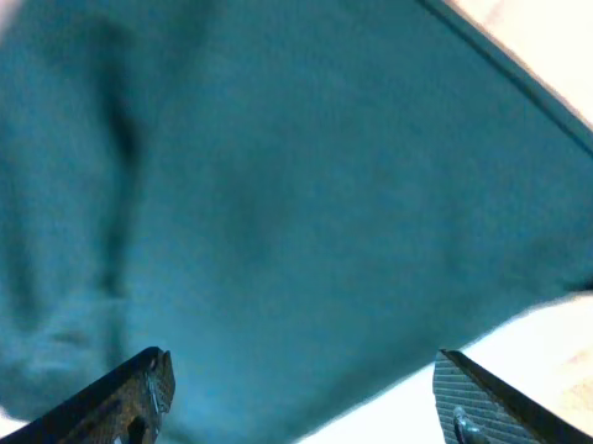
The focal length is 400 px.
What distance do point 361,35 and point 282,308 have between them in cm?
15.5

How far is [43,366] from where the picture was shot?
39.6 centimetres

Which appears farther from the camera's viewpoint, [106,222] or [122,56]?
[106,222]

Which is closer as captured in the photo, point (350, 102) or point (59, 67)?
point (350, 102)

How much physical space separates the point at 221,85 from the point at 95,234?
0.479 feet

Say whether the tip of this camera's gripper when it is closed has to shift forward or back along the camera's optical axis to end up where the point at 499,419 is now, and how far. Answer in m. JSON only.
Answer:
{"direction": "back", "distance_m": 0.029}

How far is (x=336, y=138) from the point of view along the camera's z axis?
0.569ft

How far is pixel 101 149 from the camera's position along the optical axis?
22.2cm

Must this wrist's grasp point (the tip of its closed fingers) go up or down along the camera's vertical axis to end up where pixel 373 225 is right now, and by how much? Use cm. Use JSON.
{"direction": "up", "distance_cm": 3.3}

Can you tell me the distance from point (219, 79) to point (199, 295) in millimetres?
139

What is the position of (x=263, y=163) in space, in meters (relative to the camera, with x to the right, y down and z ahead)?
(-0.016, -0.028, 0.192)

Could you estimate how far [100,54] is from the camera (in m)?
0.191

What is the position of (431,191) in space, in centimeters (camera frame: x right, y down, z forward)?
(5.8, -1.3, 17.1)

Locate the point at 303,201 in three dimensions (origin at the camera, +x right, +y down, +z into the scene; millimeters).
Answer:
(3, -10, 196)

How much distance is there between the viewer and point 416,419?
0.252 metres

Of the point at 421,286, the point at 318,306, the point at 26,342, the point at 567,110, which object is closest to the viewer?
the point at 567,110

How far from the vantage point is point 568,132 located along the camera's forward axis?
0.143 metres

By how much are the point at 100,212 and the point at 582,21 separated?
0.253 metres

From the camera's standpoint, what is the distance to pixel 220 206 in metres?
0.215

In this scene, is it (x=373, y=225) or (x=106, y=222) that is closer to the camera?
(x=373, y=225)

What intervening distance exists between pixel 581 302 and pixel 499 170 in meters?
0.074

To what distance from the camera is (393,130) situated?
163 mm

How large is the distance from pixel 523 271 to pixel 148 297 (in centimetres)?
22.9

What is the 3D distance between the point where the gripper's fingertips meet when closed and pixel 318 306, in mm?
135

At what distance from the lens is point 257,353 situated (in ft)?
0.883

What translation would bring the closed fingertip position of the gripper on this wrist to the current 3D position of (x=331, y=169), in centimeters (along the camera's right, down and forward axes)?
(1.5, -5.8, 8.7)

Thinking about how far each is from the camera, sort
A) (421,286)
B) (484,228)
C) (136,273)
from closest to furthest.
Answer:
(484,228) → (421,286) → (136,273)
